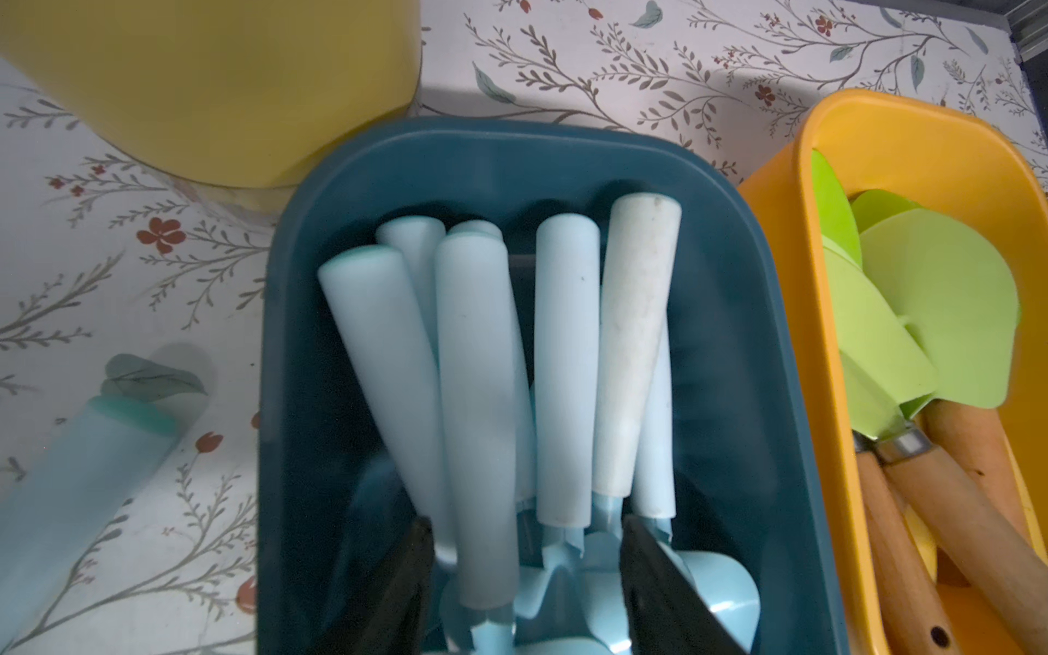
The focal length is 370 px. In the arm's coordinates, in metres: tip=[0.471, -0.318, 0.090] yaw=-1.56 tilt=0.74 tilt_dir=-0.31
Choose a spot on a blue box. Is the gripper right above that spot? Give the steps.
Blue box: pixel (737, 340)
Spot straight below the gripper: (512, 522)
Gap right in the picture ≈ 0.096 m
Gap up in the picture ≈ 0.056 m
Picture right, in the arm's axes = (cos(yaw), sin(yaw)) = (cos(-1.56), sin(-1.56)) = (0.011, -1.000)
Picture up, in the arm's axes = (-sin(yaw), cos(yaw)) = (1.000, 0.011)
Move = gap right * picture right + gap up * picture up = 0.096 * (0.011, -1.000) + 0.056 * (1.000, 0.011) = (0.057, -0.095) m
Goal = tip + move = (0.471, -0.318) + (0.057, -0.095) = (0.528, -0.413) m
Length of the move = sqrt(0.057^2 + (-0.095)^2) = 0.111 m
Lined up (within 0.02 m)? 0.111 >= 0.02, so no
